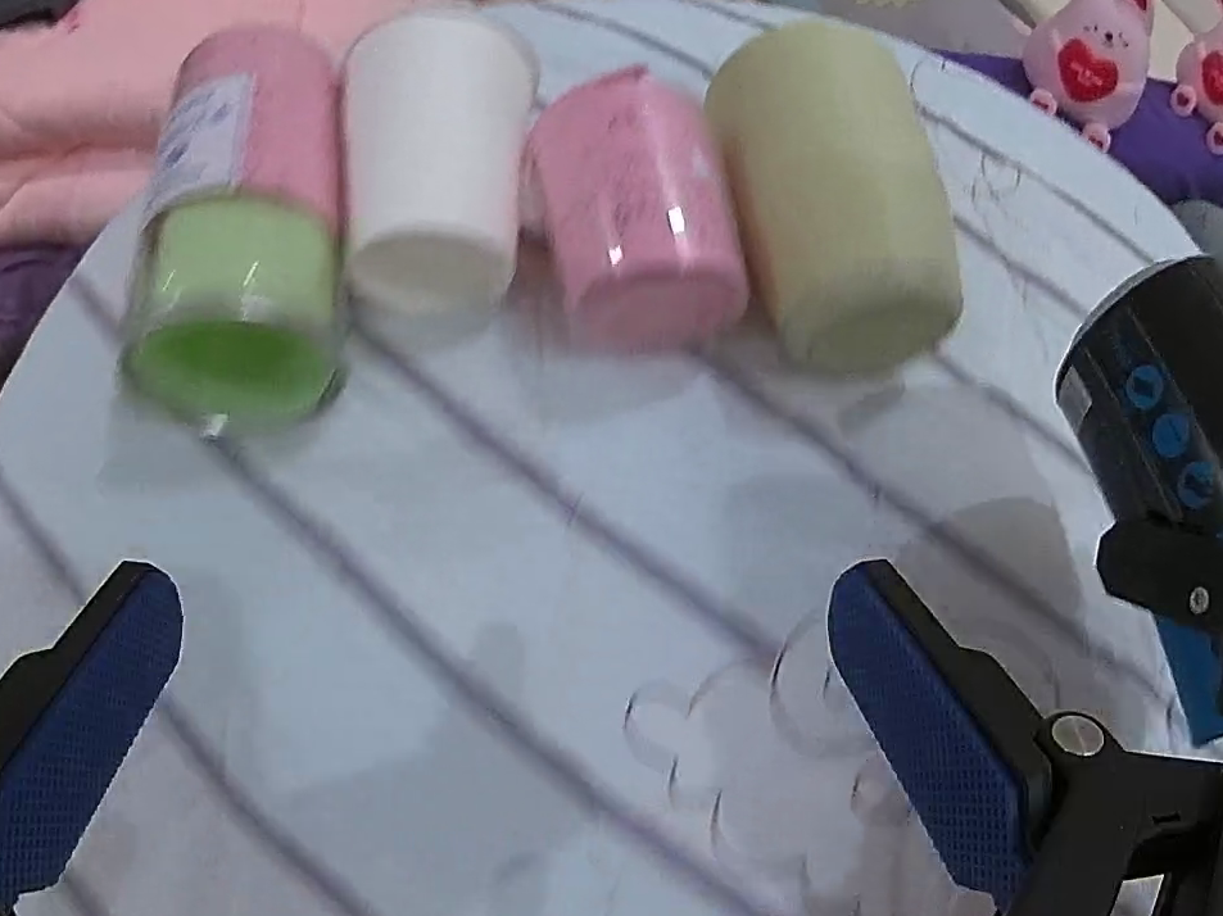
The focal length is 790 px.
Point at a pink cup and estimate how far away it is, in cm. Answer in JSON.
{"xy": [628, 177], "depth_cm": 22.2}
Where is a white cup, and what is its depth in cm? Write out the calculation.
Position in the image: (442, 85)
Opposite edges: (347, 159), (520, 159)
Apparent span = 520 − 347 = 173 px
Actual span ≈ 5.4 cm
Distance from the camera = focal length × actual span / apparent span = 790 × 5.4 / 173 = 24.7 cm
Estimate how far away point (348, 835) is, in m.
0.173
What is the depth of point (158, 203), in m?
0.221
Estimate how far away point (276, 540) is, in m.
0.222
